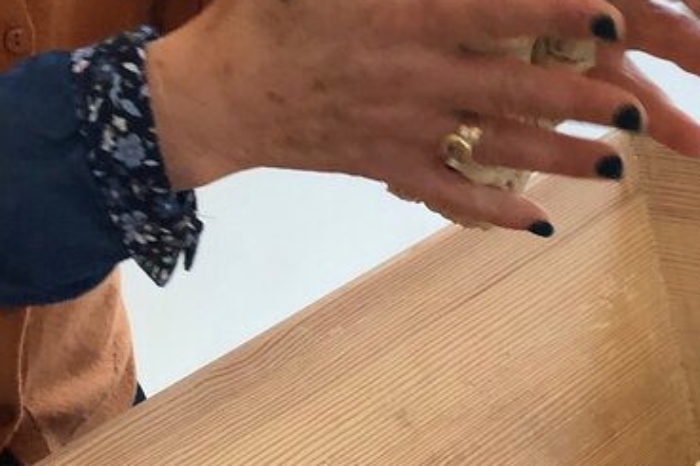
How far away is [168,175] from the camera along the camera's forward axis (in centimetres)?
70

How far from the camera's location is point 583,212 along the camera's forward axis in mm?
1102

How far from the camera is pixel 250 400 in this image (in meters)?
0.94

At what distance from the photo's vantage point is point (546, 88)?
64 centimetres

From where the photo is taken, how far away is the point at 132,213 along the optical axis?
0.70 metres

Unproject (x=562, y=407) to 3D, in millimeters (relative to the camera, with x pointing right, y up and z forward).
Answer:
(138, -114, 1049)

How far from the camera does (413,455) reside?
98cm

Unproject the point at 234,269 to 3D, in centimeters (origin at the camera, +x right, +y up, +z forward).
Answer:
(-13, -4, 182)

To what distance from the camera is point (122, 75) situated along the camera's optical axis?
69 centimetres

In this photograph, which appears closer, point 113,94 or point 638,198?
point 113,94

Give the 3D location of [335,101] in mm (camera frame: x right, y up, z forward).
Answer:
(-6, 53, 656)

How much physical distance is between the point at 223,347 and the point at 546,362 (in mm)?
847

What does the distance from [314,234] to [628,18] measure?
1.15 meters

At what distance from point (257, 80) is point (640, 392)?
1.68ft

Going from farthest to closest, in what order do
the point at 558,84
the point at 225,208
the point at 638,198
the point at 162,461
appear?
the point at 225,208 → the point at 638,198 → the point at 162,461 → the point at 558,84

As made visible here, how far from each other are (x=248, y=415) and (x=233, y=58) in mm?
320

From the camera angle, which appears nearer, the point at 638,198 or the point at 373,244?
the point at 638,198

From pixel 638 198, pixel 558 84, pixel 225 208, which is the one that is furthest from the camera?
pixel 225 208

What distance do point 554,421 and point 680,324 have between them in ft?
0.44

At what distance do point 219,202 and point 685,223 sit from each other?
752mm

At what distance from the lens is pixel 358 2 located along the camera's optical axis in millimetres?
644

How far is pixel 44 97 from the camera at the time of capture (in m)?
0.69

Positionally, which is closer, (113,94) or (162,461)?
(113,94)
